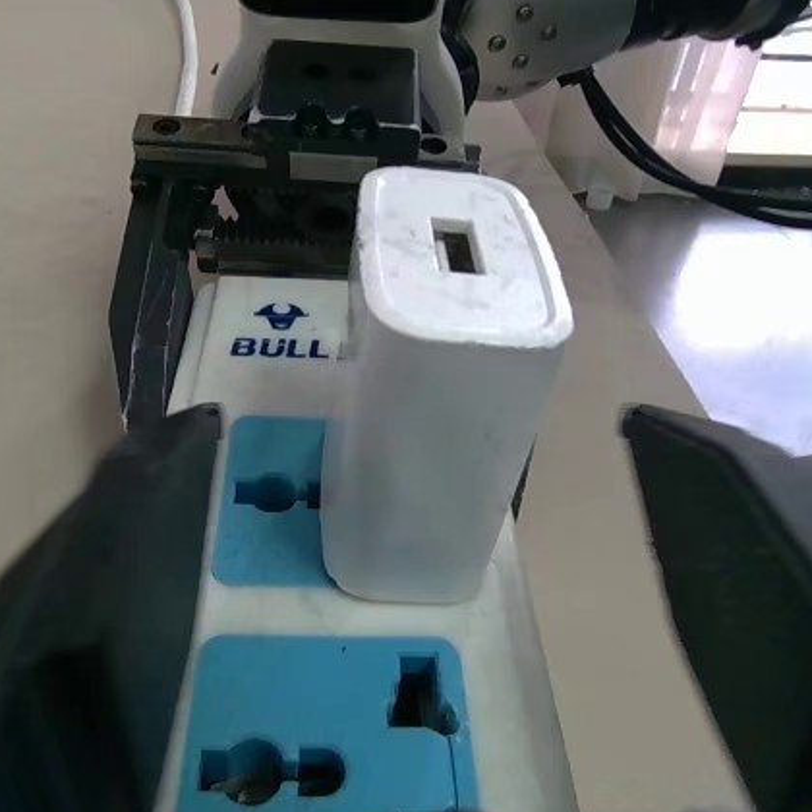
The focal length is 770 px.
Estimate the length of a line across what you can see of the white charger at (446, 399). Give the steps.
Actual size ~ 6.3 cm
Edge pixels: (419, 602), (478, 175)
Size in pixels = sqrt((478 - 419)**2 + (602 - 175)**2) = 431 px
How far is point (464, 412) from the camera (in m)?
0.089
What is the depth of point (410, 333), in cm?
8.4
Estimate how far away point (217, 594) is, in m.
0.111
